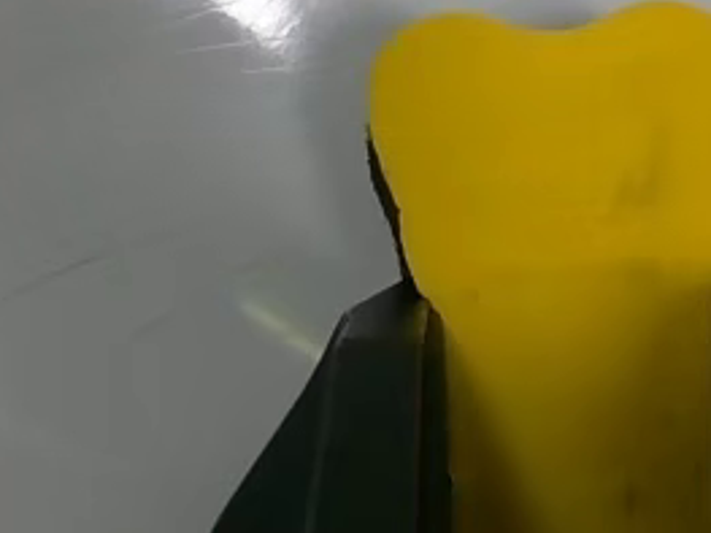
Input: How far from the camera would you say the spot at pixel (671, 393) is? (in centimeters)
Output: 8.8
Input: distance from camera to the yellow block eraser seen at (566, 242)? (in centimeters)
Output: 8.9
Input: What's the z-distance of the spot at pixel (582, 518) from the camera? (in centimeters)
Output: 8.8
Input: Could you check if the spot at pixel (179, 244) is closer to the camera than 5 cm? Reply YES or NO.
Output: NO.
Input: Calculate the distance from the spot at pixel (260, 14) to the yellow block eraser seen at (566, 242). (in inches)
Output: 1.6
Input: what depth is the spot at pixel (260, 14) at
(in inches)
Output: 4.2
